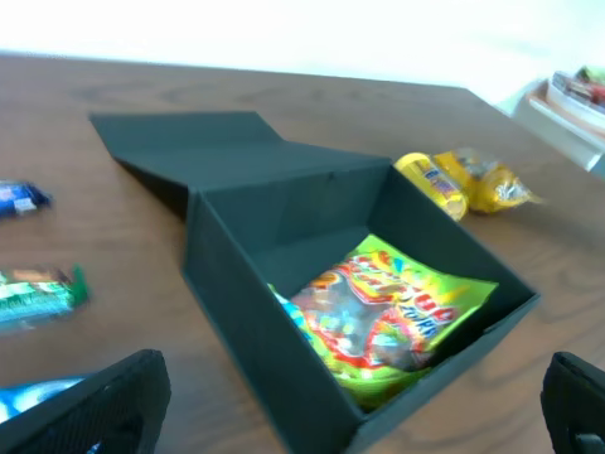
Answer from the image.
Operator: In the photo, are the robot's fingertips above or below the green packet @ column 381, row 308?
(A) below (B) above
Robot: A
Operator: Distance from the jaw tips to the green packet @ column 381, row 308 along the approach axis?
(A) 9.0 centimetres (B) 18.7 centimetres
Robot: B
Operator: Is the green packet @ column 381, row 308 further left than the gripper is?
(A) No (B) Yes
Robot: A
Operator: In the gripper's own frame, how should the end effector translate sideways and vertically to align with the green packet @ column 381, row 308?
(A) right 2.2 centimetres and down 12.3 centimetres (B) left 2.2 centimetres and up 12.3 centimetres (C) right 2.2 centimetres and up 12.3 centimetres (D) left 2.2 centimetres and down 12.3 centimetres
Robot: A
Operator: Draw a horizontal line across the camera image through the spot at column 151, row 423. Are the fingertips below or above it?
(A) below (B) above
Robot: B
